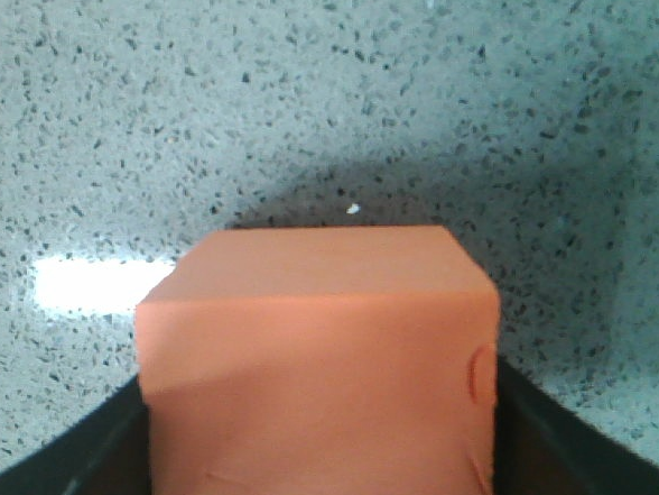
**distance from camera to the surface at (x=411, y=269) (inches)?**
Approximately 4.0 in.

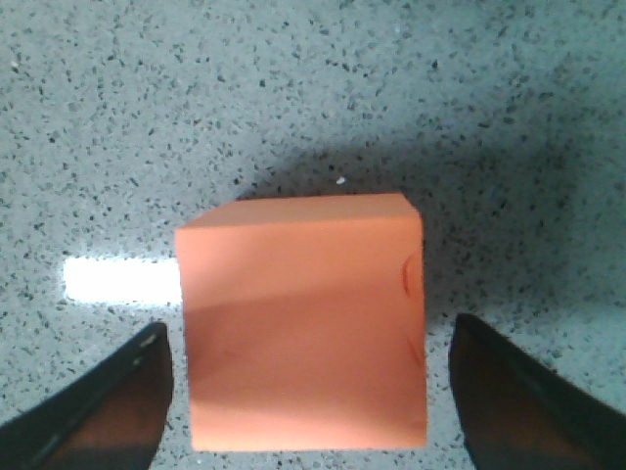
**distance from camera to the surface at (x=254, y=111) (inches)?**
Approximately 6.8 in.

